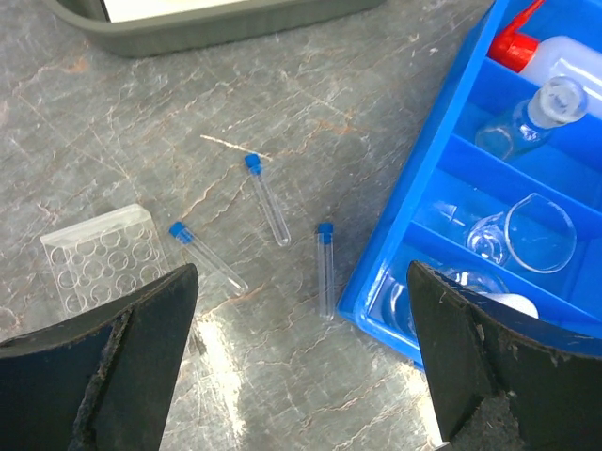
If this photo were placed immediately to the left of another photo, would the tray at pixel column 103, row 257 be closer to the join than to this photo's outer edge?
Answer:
no
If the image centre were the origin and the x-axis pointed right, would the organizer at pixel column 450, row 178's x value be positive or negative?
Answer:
positive
